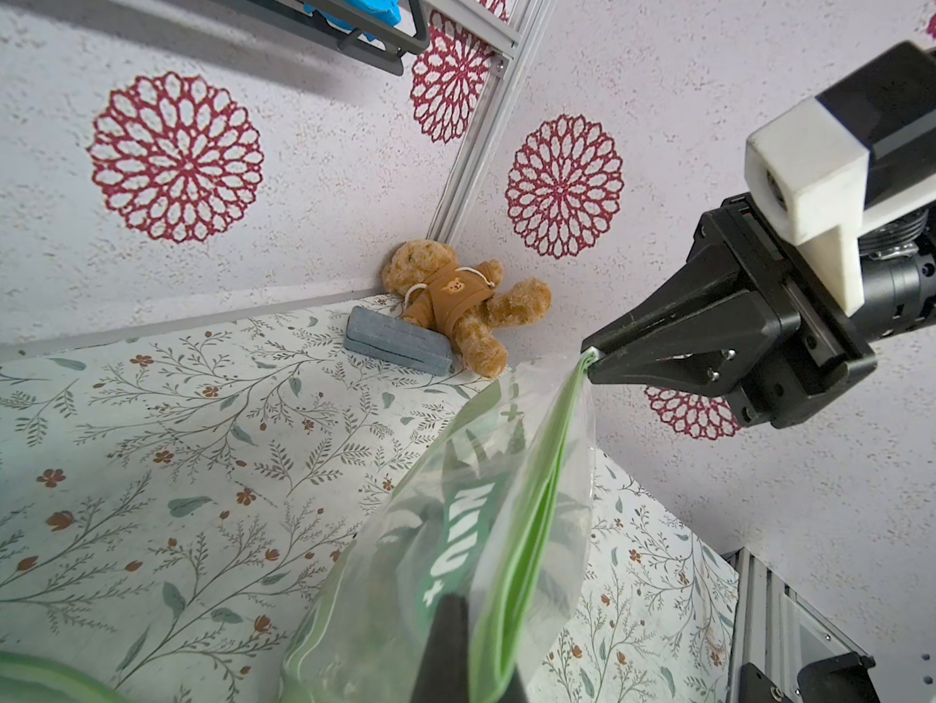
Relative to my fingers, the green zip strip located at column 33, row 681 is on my left.
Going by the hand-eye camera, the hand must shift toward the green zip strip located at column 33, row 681 down.
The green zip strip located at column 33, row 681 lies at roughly 25.7 centimetres from the camera.
